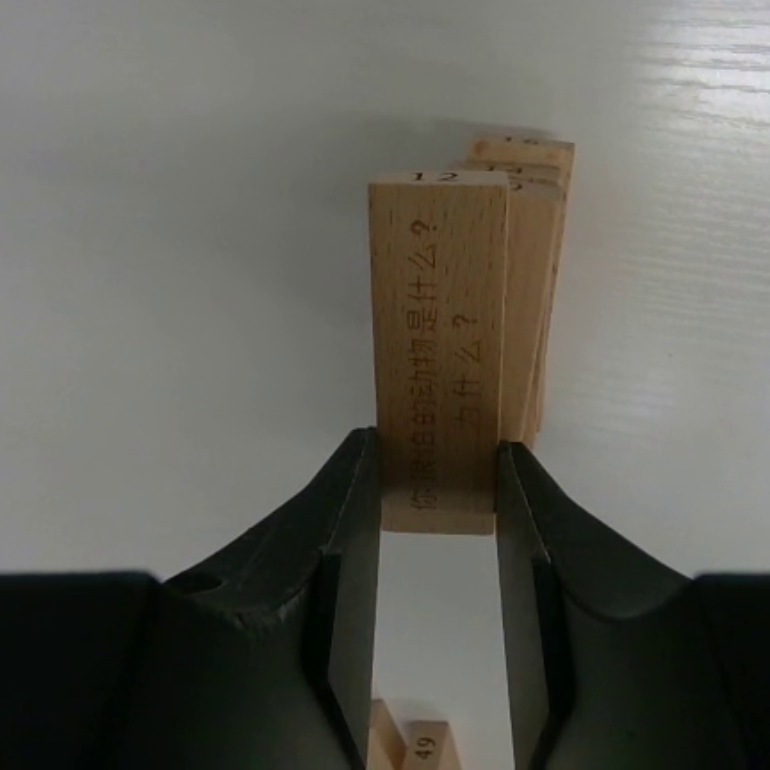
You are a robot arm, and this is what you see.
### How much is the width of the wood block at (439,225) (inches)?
1 in.

